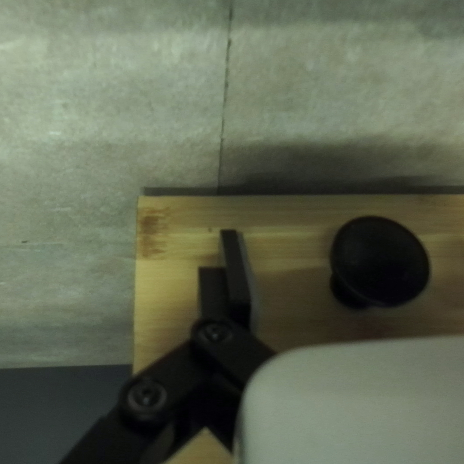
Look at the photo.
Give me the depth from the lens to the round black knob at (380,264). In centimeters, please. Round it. Maybe 16 cm.
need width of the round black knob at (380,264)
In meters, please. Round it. Close to 0.03 m.
